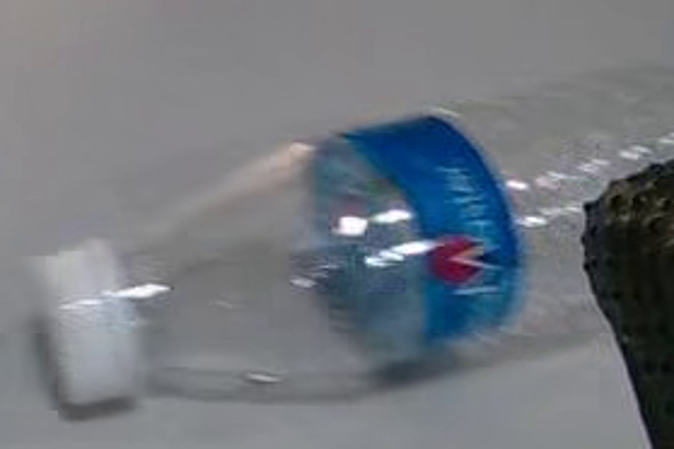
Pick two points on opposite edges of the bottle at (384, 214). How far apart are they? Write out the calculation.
True size: about 5.5 cm
Edge pixels: (363, 129), (424, 372)
Apparent size = sqrt((424 - 363)^2 + (372 - 129)^2) = 251 px
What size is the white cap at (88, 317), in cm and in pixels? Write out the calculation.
True size: about 3.0 cm
Edge pixels: (76, 248), (104, 402)
Apparent size = sqrt((104 - 76)^2 + (402 - 248)^2) = 157 px
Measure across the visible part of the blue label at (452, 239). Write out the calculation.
True size: about 4.4 cm
Edge pixels: (404, 122), (488, 324)
Apparent size = sqrt((488 - 404)^2 + (324 - 122)^2) = 219 px
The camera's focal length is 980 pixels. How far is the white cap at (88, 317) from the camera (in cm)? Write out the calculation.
Depth = focal length * true size / apparent size = 980 * 3.0 / 157 = 18.7 cm
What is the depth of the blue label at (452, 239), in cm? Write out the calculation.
Depth = focal length * true size / apparent size = 980 * 4.4 / 219 = 19.7 cm
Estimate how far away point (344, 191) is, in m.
0.195
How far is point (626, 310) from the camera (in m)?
0.095
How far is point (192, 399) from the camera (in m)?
0.193
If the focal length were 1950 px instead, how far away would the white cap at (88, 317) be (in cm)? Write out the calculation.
Depth = focal length * true size / apparent size = 1950 * 3.0 / 157 = 37.3 cm
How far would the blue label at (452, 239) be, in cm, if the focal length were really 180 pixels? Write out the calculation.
Depth = focal length * true size / apparent size = 180 * 4.4 / 219 = 3.6 cm
